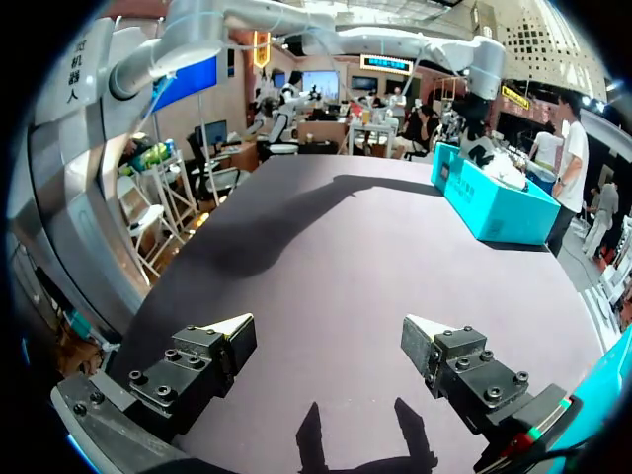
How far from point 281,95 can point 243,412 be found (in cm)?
318.8

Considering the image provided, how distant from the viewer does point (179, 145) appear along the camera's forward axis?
7.451 feet

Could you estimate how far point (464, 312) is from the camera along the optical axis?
251 millimetres

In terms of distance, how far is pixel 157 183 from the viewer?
1.291 m

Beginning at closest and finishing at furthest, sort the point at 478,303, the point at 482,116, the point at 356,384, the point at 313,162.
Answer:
the point at 356,384, the point at 478,303, the point at 482,116, the point at 313,162

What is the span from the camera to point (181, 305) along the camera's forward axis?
25.0cm

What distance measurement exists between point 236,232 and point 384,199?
368 mm

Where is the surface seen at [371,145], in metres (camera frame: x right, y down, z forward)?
(0.667, -1.547, 3.009)

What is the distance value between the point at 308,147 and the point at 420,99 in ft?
15.993

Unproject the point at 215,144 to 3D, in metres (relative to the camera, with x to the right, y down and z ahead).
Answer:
(-1.592, -1.375, 2.360)

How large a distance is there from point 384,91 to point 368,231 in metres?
6.700

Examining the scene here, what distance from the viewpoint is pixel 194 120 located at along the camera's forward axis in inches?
95.25

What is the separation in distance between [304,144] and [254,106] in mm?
2377

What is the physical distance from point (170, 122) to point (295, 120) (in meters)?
2.058

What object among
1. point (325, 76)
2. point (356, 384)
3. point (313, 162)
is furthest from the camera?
point (325, 76)

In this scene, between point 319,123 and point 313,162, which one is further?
point 319,123

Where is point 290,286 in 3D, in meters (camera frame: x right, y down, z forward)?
(-0.057, 0.064, 0.296)

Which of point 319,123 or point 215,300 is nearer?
point 215,300

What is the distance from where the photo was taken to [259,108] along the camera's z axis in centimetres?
352.7

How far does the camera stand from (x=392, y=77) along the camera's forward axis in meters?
4.653

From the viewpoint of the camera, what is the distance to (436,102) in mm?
4471

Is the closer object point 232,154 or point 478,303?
point 478,303

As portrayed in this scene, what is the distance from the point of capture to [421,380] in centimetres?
18.2
